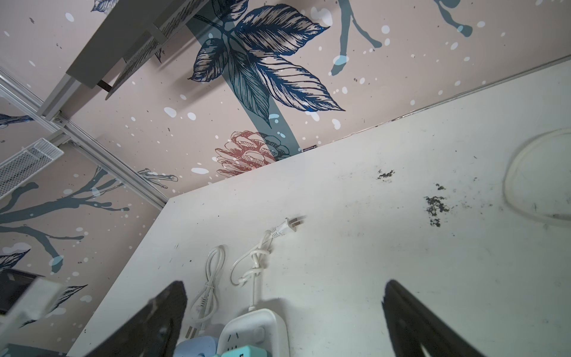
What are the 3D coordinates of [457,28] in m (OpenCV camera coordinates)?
(0.299, -0.237, 0.345)

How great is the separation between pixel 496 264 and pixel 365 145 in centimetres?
26.9

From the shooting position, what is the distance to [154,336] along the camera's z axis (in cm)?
7.3

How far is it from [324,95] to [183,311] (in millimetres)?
457

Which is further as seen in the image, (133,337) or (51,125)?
(51,125)

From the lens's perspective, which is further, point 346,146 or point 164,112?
point 164,112

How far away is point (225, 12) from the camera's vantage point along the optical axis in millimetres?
390

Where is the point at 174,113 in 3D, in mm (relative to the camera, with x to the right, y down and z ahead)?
(-312, -163, 563)

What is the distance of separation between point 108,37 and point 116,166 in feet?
1.898

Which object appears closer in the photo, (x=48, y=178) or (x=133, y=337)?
(x=133, y=337)

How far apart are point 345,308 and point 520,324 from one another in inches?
6.25

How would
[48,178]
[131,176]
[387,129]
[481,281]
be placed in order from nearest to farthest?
[481,281]
[387,129]
[48,178]
[131,176]

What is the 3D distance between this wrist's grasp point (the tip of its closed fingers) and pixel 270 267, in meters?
0.277

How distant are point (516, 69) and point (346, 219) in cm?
40.6

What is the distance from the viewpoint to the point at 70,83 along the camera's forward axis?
0.490 meters

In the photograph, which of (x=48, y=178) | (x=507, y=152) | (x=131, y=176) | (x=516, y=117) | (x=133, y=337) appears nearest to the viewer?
(x=133, y=337)

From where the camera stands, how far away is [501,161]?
27.2cm

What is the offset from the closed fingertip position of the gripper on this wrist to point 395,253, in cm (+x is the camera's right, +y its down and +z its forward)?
(14.8, 4.7, 17.2)

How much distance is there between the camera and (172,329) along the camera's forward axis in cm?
8.4

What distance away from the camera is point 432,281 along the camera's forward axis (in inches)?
9.00

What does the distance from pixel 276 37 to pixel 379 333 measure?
478mm

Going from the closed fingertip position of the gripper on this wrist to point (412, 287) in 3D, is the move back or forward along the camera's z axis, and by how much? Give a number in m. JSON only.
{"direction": "forward", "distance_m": 0.140}

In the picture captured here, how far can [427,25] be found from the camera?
1.148 feet

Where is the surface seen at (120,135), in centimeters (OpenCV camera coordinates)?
(-52.9, -11.9, 64.5)

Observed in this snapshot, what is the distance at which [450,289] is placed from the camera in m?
0.217

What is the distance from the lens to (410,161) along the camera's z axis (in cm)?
34.5

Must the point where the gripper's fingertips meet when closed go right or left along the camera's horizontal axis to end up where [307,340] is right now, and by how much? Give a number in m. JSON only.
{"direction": "right", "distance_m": 0.030}
